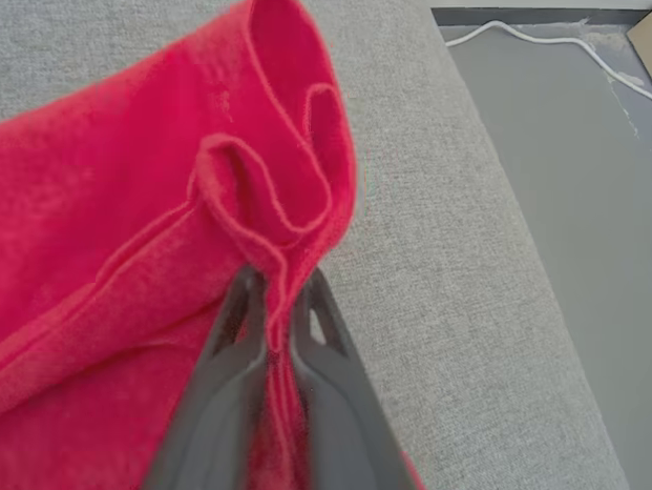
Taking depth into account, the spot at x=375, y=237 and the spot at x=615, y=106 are 77.3 cm apart.
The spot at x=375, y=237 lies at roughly 18.9 cm from the camera.
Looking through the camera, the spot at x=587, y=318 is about 65.3 cm away.
